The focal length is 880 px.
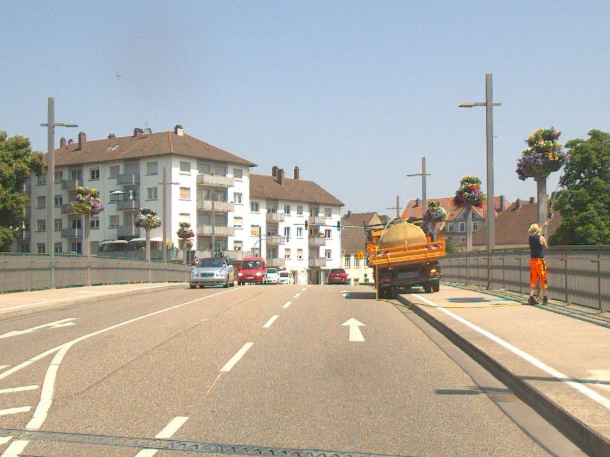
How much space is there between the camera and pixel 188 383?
32.3 ft

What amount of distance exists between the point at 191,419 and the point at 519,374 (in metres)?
3.88

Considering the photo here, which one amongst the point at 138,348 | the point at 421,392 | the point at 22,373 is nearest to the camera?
the point at 421,392

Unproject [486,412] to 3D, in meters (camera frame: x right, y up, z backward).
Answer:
(1.72, -1.66, -8.29)

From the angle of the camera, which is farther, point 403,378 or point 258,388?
point 403,378

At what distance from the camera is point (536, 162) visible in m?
21.4

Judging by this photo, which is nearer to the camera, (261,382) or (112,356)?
(261,382)

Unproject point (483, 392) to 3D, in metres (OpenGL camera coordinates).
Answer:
(1.92, -1.69, -9.43)

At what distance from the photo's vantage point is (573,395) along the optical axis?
825cm

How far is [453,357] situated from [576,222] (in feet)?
206

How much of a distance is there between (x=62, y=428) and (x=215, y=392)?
2202 mm

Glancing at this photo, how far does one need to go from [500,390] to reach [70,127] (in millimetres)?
26891

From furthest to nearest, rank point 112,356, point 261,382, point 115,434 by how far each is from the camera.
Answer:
point 112,356 → point 261,382 → point 115,434

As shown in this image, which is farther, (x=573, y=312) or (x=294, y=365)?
(x=573, y=312)

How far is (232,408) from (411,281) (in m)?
19.9

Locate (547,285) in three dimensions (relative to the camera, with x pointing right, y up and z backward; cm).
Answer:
(567, -126, -2053)

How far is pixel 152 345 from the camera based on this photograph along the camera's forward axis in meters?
13.9

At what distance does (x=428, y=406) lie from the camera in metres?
8.62

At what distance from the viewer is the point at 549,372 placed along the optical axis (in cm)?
985

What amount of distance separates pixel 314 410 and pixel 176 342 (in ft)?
20.2

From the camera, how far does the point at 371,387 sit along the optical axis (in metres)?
9.77

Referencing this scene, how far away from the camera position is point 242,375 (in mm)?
10462

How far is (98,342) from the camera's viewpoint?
14.4 metres
